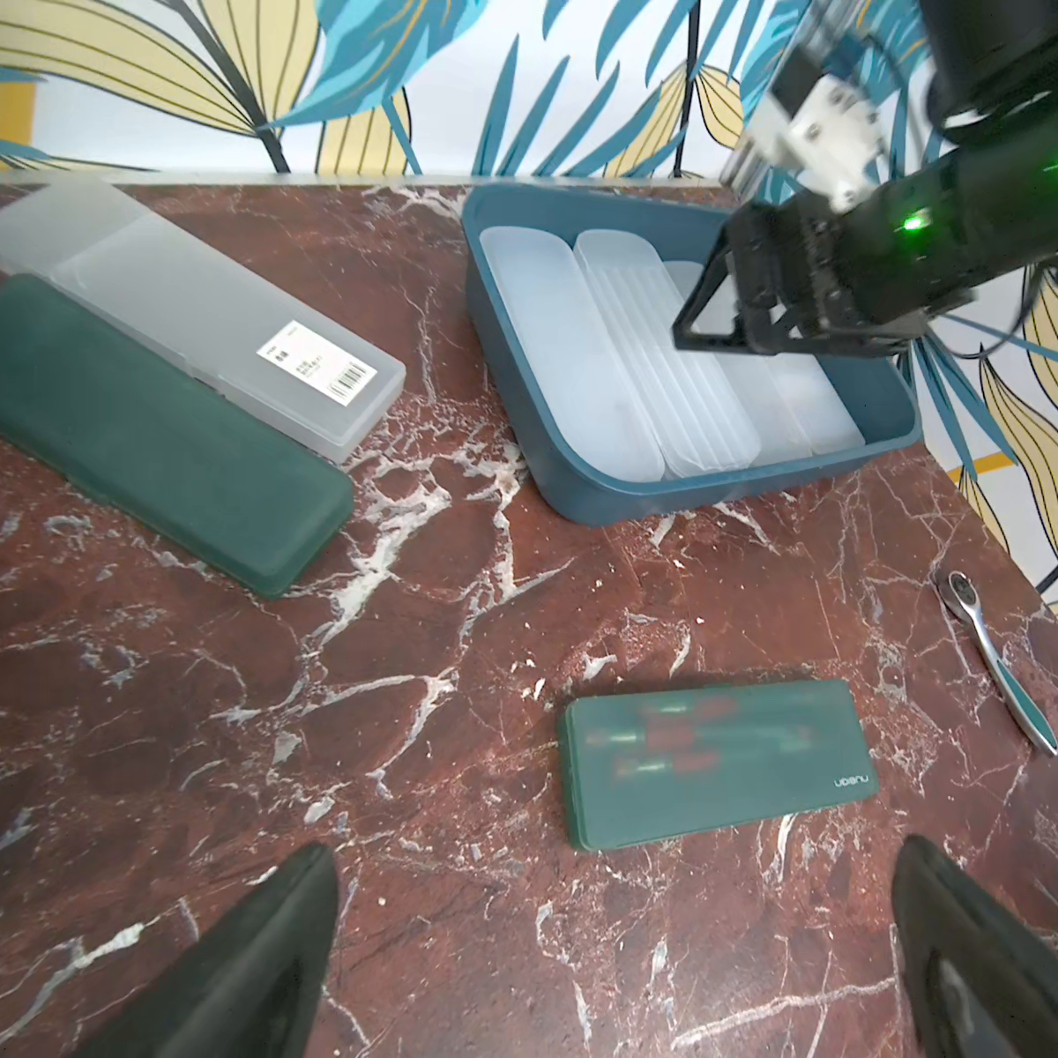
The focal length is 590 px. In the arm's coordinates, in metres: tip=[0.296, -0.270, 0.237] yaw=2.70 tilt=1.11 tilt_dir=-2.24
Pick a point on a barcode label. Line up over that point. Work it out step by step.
Barcode label: at (294, 350)
Spot straight below the gripper: (407, 919)
Offset right in the picture ~ -0.116 m
Offset up in the picture ~ 0.260 m
Picture right, in the arm's axes = (cos(yaw), sin(yaw)) = (cos(2.70), sin(2.70)) = (-0.904, 0.427)
Picture up, in the arm's axes = (-sin(yaw), cos(yaw)) = (-0.427, -0.904)
Move = offset right * picture right + offset up * picture up = -0.116 * (-0.904, 0.427) + 0.260 * (-0.427, -0.904) = (-0.006, -0.285) m
Target = tip + move = (0.296, -0.270) + (-0.006, -0.285) = (0.290, -0.555) m
Distance to move = sqrt((-0.006)**2 + (-0.285)**2) = 0.285 m
Lined up before the move (within 0.02 m)? 0.285 >= 0.02, so no
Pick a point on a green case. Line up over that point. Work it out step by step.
Green case: at (47, 376)
Spot straight below the gripper: (407, 919)
Offset right in the picture ~ -0.209 m
Offset up in the picture ~ 0.204 m
Picture right, in the arm's axes = (cos(yaw), sin(yaw)) = (cos(2.70), sin(2.70)) = (-0.904, 0.427)
Picture up, in the arm's axes = (-sin(yaw), cos(yaw)) = (-0.427, -0.904)
Move = offset right * picture right + offset up * picture up = -0.209 * (-0.904, 0.427) + 0.204 * (-0.427, -0.904) = (0.102, -0.274) m
Target = tip + move = (0.296, -0.270) + (0.102, -0.274) = (0.398, -0.544) m
Distance to move = sqrt(0.102**2 + (-0.274)**2) = 0.292 m
Lined up before the move (within 0.02 m)? 0.292 >= 0.02, so no
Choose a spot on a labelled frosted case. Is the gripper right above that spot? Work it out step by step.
Labelled frosted case: at (205, 314)
Spot straight below the gripper: (407, 919)
Offset right in the picture ~ -0.164 m
Offset up in the picture ~ 0.267 m
Picture right, in the arm's axes = (cos(yaw), sin(yaw)) = (cos(2.70), sin(2.70)) = (-0.904, 0.427)
Picture up, in the arm's axes = (-sin(yaw), cos(yaw)) = (-0.427, -0.904)
Move = offset right * picture right + offset up * picture up = -0.164 * (-0.904, 0.427) + 0.267 * (-0.427, -0.904) = (0.034, -0.311) m
Target = tip + move = (0.296, -0.270) + (0.034, -0.311) = (0.330, -0.581) m
Distance to move = sqrt(0.034**2 + (-0.311)**2) = 0.313 m
Lined up (within 0.02 m)? 0.313 >= 0.02, so no
